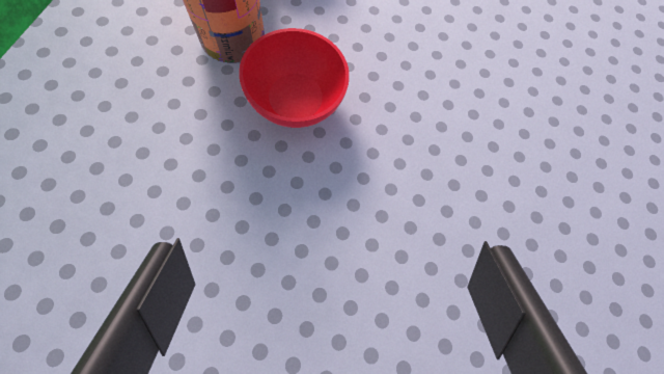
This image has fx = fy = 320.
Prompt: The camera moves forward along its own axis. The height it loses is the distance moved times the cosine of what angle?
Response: 18°

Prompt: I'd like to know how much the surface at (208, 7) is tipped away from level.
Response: 90°

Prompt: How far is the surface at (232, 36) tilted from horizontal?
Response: 90°

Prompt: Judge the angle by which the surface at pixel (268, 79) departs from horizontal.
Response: 46°

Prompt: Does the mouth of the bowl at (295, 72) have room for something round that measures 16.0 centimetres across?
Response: no

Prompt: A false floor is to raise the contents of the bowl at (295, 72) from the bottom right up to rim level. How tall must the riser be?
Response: 3.7 centimetres

